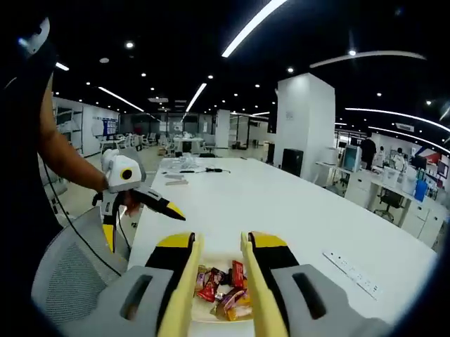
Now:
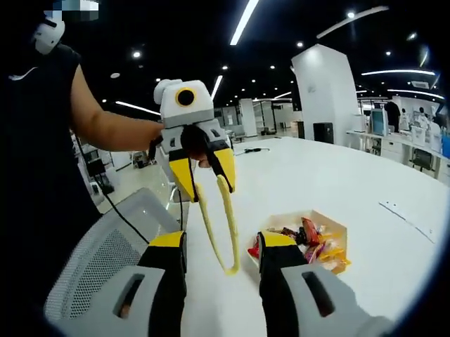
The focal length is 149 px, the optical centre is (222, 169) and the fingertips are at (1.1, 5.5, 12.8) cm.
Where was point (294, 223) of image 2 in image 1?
[225, 264]
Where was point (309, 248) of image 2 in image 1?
[231, 290]
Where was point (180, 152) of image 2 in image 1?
[110, 217]
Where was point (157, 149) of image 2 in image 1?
[98, 204]
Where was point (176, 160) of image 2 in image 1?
[106, 224]
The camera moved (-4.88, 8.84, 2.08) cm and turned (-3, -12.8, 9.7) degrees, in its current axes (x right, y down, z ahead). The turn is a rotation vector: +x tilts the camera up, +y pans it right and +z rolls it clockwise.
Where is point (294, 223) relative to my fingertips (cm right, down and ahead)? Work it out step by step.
Match in image 1: (225, 264)
Lens distortion: too large to triangulate
Depth by eye ≈ 31.3 cm
Right of the camera ≈ 17.4 cm
Down from the camera ≈ 13.1 cm
Offset = (right, down, depth) - fingertips = (17.4, 13.1, 31.3) - (1.1, 5.5, 12.8) = (16.3, 7.6, 18.5) cm
Would closing now pinch that exact spot? no
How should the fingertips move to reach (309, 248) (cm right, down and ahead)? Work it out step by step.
Match in image 1: (231, 290)
Lens distortion: too large to triangulate
Depth by eye ≈ 22.6 cm
Right of the camera ≈ 16.9 cm
Down from the camera ≈ 15.5 cm
Offset = (right, down, depth) - fingertips = (16.9, 15.5, 22.6) - (1.1, 5.5, 12.8) = (15.8, 10.0, 9.8) cm
Would closing now pinch that exact spot? no
